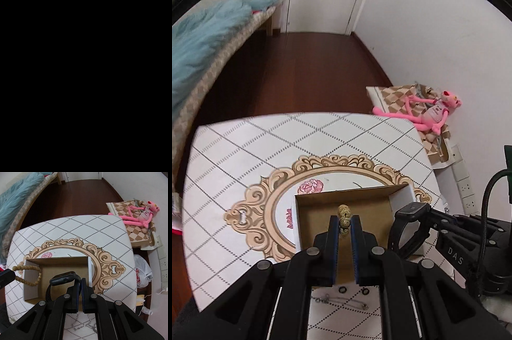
Prompt: Find the real distance, not the image one, between the dark wood floor at [78, 197] and the bed at [19, 214]. I need it in centimeters. No need to be exact. Just the number.
Response: 95

Prompt: Find the real distance, not the image one, between the spot at pixel [137, 311] and the spot at pixel [56, 194]. I need it in centimeters. No need to be exact. Just the number.
Response: 210

Prompt: Find the real distance, not the image one, between the spot at pixel [37, 286] and the spot at pixel [106, 244]. I need it in centimeters. No need to be exact. Just the number.
Response: 27

Prompt: Find the real distance, not the image one, between the spot at pixel [21, 207] and the spot at pixel [14, 288]. I need it in centimeters. No need to be exact. Just the number.
Response: 64

Prompt: distance from camera to the dark wood floor at [78, 197] (centimeters)? No need to be exact. Just the number.
Response: 103

Prompt: Say whether the bed at [19, 214] is located less than 85 cm from the camera that shot this. Reply YES or NO.
Response: YES

Prompt: The spot at pixel [21, 207] vs the spot at pixel [37, 286]: is the first one farther from the camera? Reply YES or NO.
Response: YES

Prompt: does the camera sit more than 3 cm from the spot at pixel [75, 307]
Reply YES or NO.
Response: YES

